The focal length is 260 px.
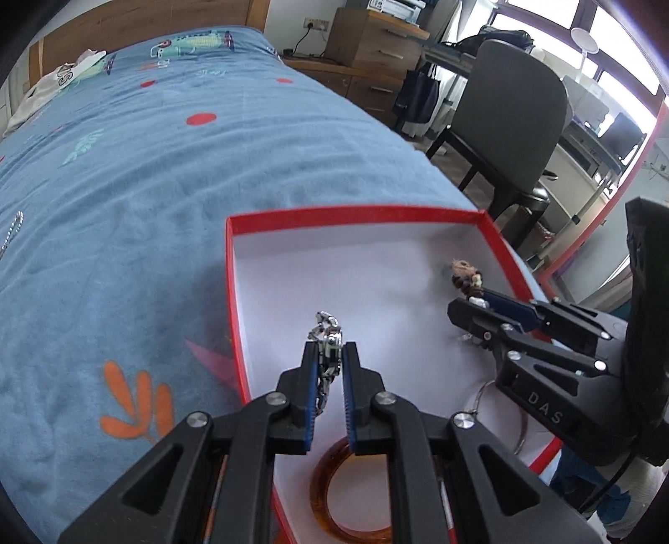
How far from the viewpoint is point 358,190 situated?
0.224 m

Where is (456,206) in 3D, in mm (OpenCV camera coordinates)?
(148, -89, 268)

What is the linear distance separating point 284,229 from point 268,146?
14.9 centimetres

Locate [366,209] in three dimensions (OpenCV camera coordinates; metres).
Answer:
(0.022, -0.045, 0.156)

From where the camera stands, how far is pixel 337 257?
0.176m

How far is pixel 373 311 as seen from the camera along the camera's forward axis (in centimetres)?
16.3

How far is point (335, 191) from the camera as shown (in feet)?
0.711

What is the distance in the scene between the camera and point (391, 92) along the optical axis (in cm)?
131.0

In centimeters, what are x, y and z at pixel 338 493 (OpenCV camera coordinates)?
(0.4, 11.1, 10.1)

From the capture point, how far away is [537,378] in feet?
0.241

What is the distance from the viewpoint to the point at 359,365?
0.099 m

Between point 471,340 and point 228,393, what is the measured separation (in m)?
0.165

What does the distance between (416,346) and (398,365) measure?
0.065ft

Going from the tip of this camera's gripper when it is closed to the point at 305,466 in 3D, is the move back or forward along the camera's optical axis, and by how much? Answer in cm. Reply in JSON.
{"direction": "back", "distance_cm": 2.6}

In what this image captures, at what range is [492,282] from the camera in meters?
0.188

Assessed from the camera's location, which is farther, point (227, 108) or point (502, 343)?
point (227, 108)

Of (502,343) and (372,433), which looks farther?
(502,343)

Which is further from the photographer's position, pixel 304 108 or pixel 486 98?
pixel 486 98

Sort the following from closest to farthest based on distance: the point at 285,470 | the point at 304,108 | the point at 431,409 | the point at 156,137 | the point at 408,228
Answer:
the point at 285,470 < the point at 431,409 < the point at 408,228 < the point at 156,137 < the point at 304,108

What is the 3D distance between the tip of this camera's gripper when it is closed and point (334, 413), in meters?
0.036

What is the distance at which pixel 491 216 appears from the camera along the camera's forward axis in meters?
0.725

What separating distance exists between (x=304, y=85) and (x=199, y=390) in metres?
0.617

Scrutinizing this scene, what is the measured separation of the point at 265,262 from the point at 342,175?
0.408ft

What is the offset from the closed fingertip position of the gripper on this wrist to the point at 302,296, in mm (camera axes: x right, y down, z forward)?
(-17, -26, 26)

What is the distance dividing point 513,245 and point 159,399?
53.64 inches

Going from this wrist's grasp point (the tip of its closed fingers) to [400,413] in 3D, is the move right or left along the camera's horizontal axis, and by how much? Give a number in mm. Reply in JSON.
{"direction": "right", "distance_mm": 22}

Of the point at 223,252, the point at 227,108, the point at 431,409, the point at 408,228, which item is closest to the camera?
the point at 431,409
